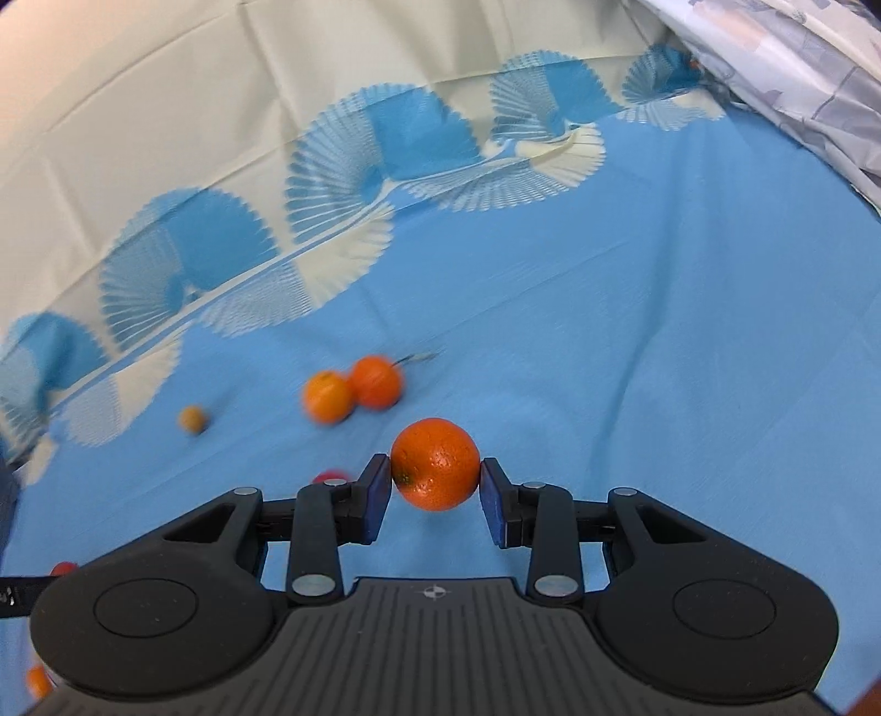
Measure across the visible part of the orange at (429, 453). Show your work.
Physical size ≈ 3.2 cm
Endpoints: (413, 423), (457, 504)
Size in the image = sqrt((457 - 413)^2 + (504 - 423)^2) = 92 px
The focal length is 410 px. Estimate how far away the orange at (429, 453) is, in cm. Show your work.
Depth = focal length * physical size / size in the image = 410 * 3.2 / 92 = 14.3 cm
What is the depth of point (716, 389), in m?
0.199
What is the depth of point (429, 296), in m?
0.342
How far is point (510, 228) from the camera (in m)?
0.374
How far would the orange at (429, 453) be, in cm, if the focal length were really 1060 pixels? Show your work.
Depth = focal length * physical size / size in the image = 1060 * 3.2 / 92 = 36.9 cm
